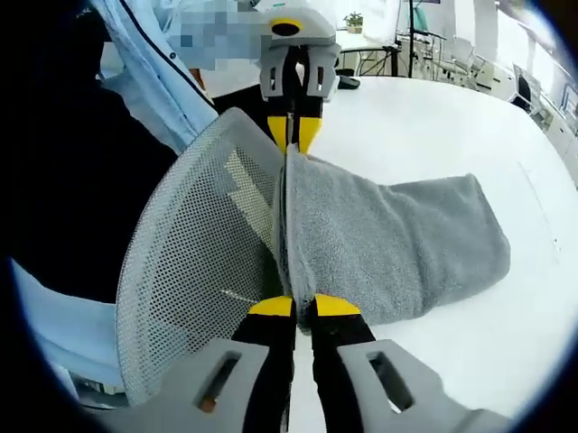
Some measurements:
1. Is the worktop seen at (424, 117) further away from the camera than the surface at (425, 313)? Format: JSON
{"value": true}
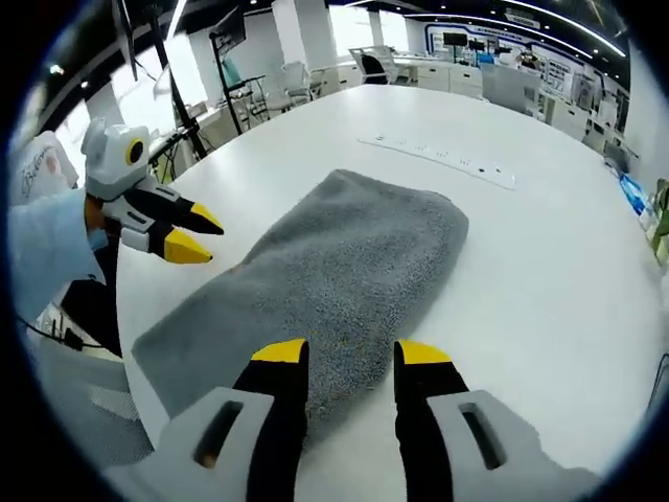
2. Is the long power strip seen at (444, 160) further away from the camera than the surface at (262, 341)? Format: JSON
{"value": true}
